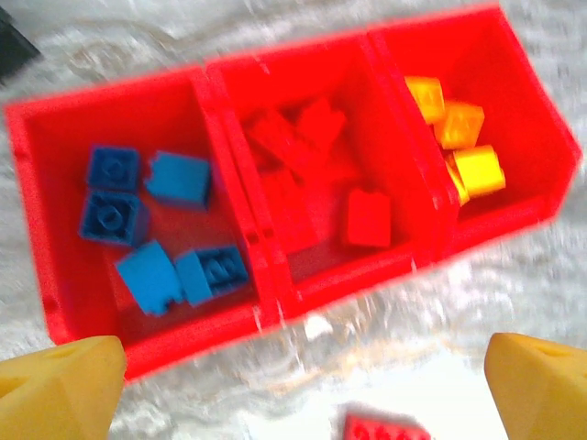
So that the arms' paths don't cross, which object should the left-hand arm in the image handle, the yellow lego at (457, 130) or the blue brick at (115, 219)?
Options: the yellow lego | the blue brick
the blue brick

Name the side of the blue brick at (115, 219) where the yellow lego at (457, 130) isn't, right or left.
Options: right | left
left

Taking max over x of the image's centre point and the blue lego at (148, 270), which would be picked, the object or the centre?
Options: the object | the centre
the centre

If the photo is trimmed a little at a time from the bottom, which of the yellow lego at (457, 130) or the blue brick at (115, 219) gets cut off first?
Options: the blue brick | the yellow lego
the blue brick

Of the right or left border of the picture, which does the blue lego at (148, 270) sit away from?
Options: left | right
right

